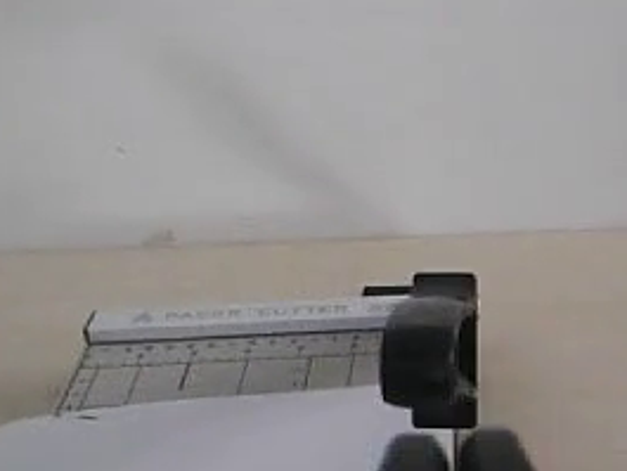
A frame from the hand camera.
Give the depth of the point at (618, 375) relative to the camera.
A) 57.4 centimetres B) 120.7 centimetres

A

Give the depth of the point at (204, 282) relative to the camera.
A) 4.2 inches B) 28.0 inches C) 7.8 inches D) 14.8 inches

B

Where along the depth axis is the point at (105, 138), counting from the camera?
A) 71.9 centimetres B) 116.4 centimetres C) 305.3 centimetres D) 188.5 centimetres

A

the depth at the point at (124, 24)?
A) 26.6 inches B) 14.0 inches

A

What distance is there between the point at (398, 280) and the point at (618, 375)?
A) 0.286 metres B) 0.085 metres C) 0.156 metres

C

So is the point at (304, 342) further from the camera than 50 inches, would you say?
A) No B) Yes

A

